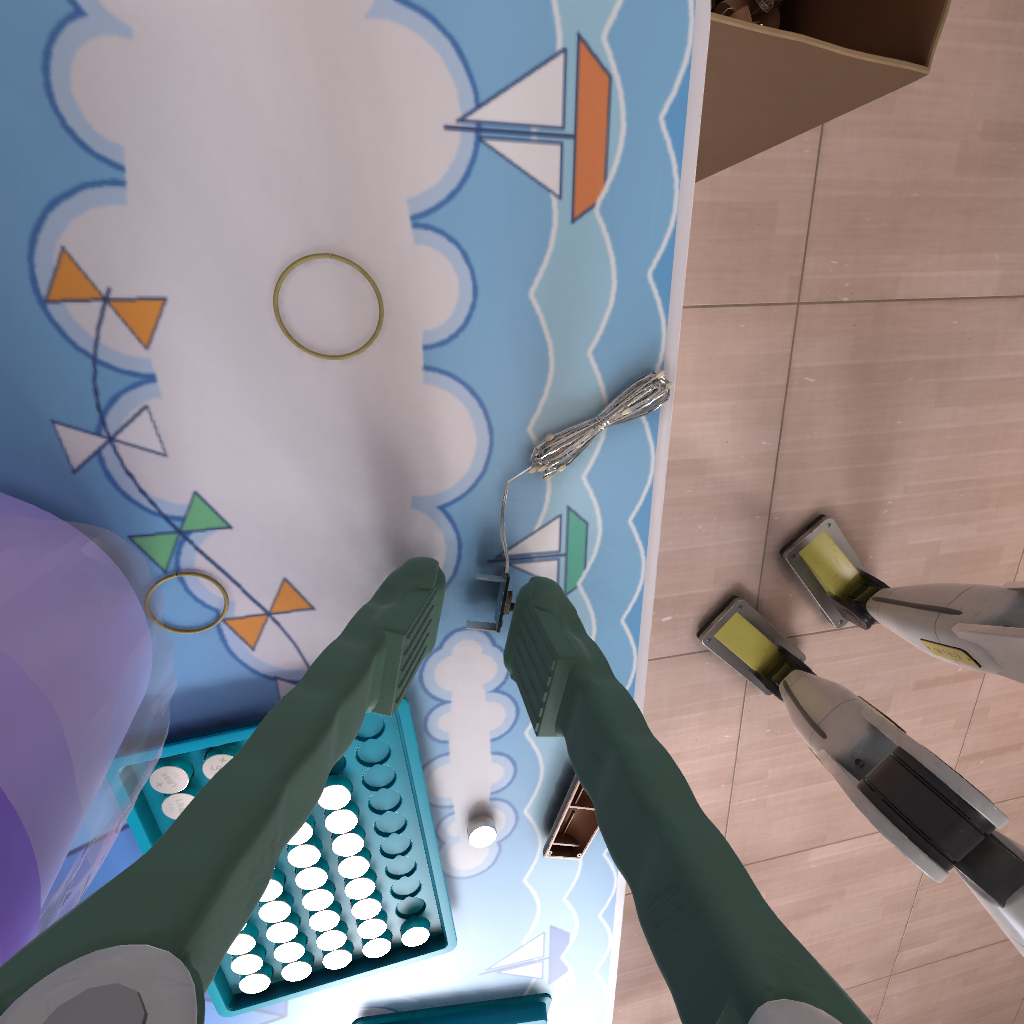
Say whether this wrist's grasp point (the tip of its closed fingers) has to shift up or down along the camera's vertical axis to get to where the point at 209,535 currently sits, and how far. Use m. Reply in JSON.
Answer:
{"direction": "up", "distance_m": 0.026}

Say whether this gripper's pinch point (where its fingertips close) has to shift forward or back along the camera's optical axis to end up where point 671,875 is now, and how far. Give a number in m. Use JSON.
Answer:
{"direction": "back", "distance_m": 0.085}

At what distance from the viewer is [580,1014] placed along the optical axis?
0.28 metres

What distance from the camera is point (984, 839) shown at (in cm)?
48.4

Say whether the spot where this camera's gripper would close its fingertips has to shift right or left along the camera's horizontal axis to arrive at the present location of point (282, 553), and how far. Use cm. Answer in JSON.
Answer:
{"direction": "left", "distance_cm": 6.0}

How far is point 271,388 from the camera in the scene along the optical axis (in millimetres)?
152

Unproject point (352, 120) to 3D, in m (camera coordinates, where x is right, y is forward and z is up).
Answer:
(-0.040, 0.136, 0.099)

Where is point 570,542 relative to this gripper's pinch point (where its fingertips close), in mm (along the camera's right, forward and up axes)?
(32, 15, 22)

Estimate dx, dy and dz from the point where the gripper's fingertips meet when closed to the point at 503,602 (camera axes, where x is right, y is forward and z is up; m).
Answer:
(0.009, 0.005, 0.003)

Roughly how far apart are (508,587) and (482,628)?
0.054ft

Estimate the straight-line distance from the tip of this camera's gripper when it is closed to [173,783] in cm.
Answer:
11.5

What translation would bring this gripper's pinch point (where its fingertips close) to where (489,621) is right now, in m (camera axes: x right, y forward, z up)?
(0.004, 0.012, -0.005)

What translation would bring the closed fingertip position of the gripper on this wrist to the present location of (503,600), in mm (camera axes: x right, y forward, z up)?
(9, 5, 4)

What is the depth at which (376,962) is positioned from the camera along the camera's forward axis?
8.87 inches

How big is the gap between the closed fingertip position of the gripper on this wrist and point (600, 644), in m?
0.06

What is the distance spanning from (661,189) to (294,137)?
0.10 m

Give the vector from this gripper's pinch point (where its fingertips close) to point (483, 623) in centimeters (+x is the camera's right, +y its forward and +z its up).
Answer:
(0.2, 1.1, -0.5)

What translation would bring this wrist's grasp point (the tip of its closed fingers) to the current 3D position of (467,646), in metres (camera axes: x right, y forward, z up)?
(-0.004, 0.020, -0.015)

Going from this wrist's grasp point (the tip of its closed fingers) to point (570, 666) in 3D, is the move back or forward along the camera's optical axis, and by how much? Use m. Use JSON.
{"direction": "back", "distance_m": 0.037}
